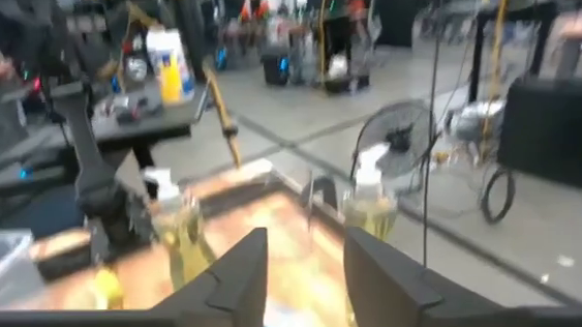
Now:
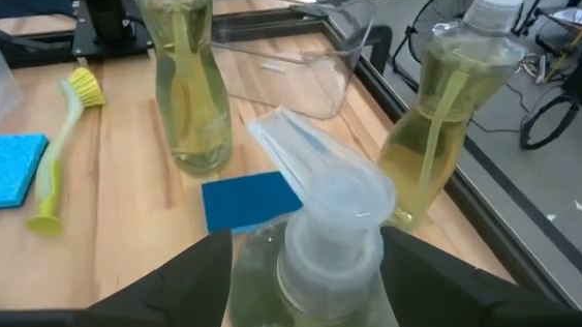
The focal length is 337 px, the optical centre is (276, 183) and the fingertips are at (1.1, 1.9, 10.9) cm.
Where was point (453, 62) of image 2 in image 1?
[361, 215]
